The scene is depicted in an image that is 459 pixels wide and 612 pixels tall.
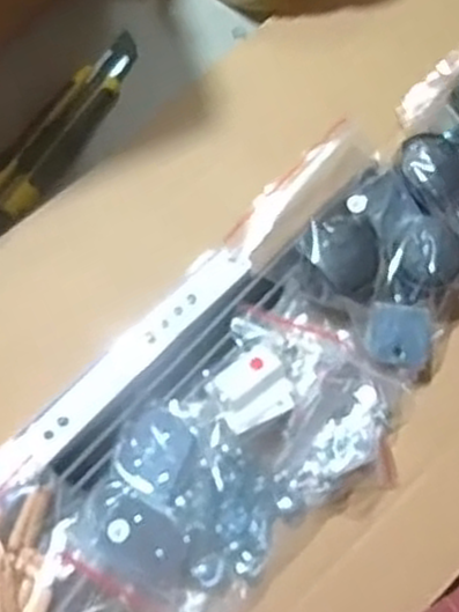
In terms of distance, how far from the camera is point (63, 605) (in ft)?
1.51

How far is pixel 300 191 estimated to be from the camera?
522mm

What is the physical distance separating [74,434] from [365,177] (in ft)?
0.74

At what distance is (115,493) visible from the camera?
1.573 feet

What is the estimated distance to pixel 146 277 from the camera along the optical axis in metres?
0.56

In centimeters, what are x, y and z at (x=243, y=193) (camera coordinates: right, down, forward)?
(0.9, -7.4, 56.0)

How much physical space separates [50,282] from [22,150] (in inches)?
3.73

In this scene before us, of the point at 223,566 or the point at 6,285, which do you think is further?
the point at 6,285

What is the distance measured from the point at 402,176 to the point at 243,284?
119mm

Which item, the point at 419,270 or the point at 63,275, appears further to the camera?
the point at 63,275

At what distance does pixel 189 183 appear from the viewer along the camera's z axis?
55.9 centimetres

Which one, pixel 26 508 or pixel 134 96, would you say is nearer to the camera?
pixel 26 508

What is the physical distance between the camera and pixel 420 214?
51.5 cm

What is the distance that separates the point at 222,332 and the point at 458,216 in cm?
15.5

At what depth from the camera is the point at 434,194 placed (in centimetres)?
50.6

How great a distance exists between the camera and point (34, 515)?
474 millimetres

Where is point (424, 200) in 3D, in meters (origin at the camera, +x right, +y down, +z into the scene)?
(0.118, -0.063, 0.510)

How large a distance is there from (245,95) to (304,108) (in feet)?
0.14

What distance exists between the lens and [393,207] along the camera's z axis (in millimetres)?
519

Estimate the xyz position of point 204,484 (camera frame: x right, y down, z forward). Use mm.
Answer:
(-13, 93, 480)

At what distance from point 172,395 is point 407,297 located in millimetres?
147
